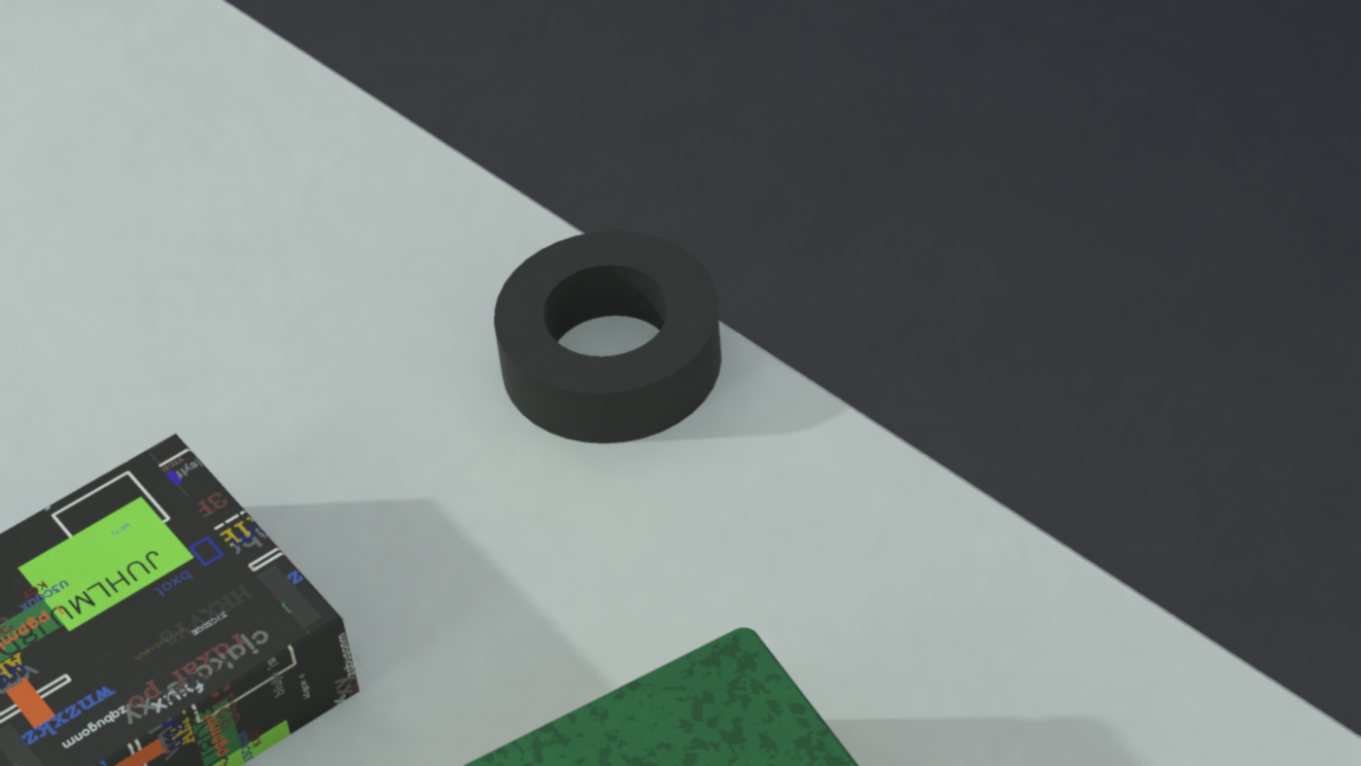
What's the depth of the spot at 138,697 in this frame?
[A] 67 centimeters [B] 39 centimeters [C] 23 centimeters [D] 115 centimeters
A
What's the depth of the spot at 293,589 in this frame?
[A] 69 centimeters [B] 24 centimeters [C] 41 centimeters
A
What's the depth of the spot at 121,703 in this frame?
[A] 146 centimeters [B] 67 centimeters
B
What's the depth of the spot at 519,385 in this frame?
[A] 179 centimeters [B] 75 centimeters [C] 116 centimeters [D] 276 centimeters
B
